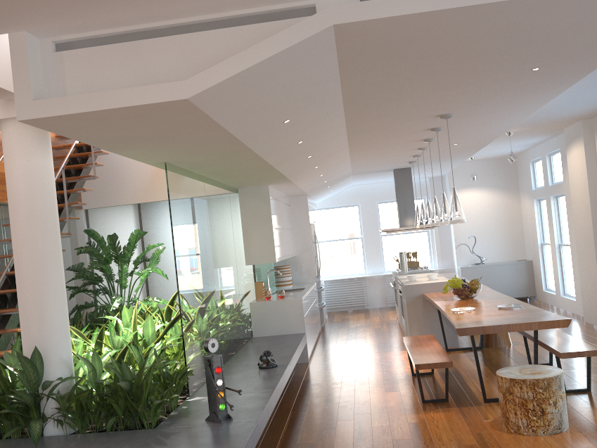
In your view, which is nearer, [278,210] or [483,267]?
[278,210]

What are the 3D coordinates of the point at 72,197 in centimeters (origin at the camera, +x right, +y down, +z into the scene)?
(-258, -30, 710)

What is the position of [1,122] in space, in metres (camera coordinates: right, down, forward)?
(-2.08, -0.71, 4.36)

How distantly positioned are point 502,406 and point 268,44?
314 cm

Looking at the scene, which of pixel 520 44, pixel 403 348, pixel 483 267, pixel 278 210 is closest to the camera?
pixel 520 44

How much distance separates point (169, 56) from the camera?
125 inches

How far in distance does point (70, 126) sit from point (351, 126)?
9.71ft

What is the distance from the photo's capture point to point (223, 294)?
6.51m

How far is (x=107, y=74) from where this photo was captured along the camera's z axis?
320 centimetres

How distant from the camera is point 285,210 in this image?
9.47 metres

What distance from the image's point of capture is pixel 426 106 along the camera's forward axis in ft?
17.0

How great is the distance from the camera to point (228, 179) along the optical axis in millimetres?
6784

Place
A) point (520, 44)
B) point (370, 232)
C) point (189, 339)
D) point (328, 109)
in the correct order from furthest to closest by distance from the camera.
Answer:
point (370, 232), point (189, 339), point (328, 109), point (520, 44)

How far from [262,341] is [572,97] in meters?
4.33

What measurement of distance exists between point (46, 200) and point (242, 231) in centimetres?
369

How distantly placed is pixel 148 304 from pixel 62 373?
3.34 m

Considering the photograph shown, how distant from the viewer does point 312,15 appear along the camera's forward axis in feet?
10.3

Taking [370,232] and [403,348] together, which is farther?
[370,232]

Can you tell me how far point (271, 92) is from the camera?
3.58m

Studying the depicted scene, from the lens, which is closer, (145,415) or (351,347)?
(145,415)

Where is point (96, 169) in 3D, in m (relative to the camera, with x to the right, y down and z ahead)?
(-2.82, -0.75, 8.69)

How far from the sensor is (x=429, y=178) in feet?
41.4

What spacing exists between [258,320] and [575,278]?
4867mm
